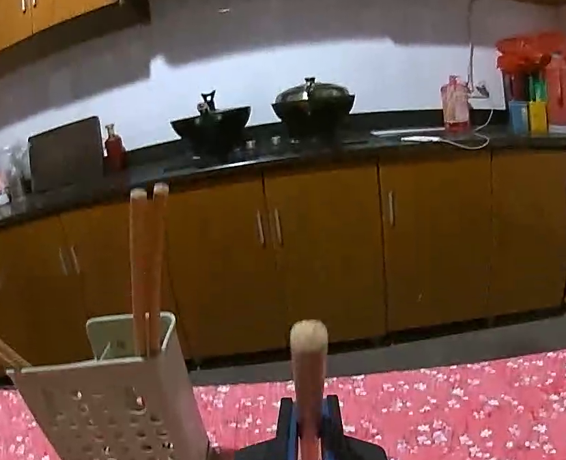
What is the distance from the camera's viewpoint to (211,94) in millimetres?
1495

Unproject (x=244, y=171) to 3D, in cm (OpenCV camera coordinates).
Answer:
(-12.3, -19.0, 135.6)

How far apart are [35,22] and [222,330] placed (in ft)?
4.96

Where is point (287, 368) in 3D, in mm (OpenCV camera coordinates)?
(15, 508, 1499)

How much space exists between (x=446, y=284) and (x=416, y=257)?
0.17m

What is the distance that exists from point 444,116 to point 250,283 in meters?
1.14

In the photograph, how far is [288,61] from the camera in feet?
5.87

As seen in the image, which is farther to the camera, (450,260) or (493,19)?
(493,19)

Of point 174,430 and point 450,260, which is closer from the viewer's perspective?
point 174,430

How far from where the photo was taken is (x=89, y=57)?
1.77 meters

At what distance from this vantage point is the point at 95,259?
4.681 ft

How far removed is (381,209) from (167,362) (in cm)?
120.4

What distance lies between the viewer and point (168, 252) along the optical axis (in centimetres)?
142.7

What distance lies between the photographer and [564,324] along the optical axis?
1.44 m

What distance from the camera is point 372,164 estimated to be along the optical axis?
1345 mm

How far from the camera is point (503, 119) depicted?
1.80 metres

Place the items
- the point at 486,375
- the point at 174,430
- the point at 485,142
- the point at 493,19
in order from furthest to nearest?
the point at 493,19 → the point at 485,142 → the point at 486,375 → the point at 174,430

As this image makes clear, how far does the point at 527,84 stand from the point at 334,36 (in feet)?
3.00

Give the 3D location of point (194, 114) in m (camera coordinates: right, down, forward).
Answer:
(-0.399, -0.535, 1.848)

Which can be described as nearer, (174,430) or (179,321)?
(174,430)

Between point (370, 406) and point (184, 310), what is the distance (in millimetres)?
1213

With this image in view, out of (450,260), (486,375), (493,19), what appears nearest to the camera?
(486,375)

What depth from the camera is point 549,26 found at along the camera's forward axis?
168.7 cm
